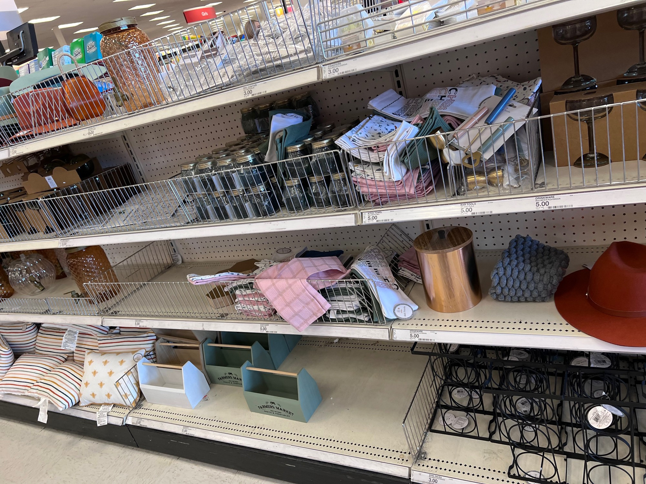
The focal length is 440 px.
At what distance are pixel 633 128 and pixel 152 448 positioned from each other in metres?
2.22

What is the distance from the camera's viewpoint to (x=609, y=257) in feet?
3.60

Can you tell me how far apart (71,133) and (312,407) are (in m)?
1.37

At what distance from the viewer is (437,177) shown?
129 centimetres

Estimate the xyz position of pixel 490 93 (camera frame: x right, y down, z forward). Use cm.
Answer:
(47, -42, 122)

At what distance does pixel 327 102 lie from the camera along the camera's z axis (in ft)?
5.44

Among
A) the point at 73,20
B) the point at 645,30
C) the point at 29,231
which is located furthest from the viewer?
the point at 73,20

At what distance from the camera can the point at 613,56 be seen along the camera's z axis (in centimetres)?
117

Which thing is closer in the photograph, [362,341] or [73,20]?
[362,341]

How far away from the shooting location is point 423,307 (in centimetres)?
142

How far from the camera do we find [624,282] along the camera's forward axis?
1060 millimetres

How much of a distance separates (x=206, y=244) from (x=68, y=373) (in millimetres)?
999

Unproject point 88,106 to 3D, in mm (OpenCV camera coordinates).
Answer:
(-904, -521, 1682)

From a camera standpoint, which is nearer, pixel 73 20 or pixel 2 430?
pixel 2 430

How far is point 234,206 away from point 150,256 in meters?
1.16

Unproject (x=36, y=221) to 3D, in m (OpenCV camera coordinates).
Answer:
(-1.34, -0.10, 2.04)

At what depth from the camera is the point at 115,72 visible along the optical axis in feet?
4.76

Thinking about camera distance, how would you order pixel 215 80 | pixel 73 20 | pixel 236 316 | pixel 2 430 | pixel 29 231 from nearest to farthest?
pixel 215 80 < pixel 236 316 < pixel 29 231 < pixel 2 430 < pixel 73 20

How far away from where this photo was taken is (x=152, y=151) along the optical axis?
7.02 feet

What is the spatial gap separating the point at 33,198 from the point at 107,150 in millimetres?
437

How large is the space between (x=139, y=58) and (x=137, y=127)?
2.66 feet

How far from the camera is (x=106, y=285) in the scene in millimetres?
2189

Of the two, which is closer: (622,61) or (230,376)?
(622,61)
